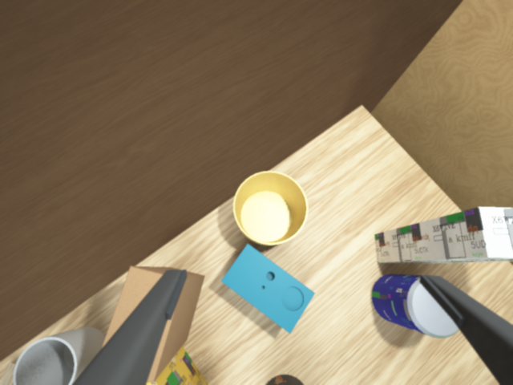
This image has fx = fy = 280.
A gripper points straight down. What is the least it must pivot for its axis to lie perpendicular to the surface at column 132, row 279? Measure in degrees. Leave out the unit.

0

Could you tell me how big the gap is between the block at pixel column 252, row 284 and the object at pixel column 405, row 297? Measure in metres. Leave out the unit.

0.105

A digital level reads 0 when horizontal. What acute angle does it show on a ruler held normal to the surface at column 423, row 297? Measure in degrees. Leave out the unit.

90

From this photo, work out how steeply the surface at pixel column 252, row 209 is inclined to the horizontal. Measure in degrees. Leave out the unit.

0

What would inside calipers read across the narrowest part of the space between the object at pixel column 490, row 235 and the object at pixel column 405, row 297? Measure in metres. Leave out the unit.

0.018

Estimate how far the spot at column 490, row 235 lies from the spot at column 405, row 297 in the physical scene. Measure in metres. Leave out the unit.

0.138

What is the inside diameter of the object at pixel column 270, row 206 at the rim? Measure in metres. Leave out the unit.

0.106

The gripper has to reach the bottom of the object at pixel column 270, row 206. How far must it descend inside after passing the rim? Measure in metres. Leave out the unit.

0.075

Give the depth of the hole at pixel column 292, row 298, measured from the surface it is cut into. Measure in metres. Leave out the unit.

0.004

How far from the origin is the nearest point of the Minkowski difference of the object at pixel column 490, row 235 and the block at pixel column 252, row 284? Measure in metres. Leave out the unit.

0.130

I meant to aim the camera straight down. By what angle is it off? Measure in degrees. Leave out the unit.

16

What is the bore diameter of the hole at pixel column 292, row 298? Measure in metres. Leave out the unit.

0.032

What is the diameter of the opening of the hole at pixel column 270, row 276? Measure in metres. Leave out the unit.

0.013

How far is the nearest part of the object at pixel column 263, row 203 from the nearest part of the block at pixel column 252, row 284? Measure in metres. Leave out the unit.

0.007

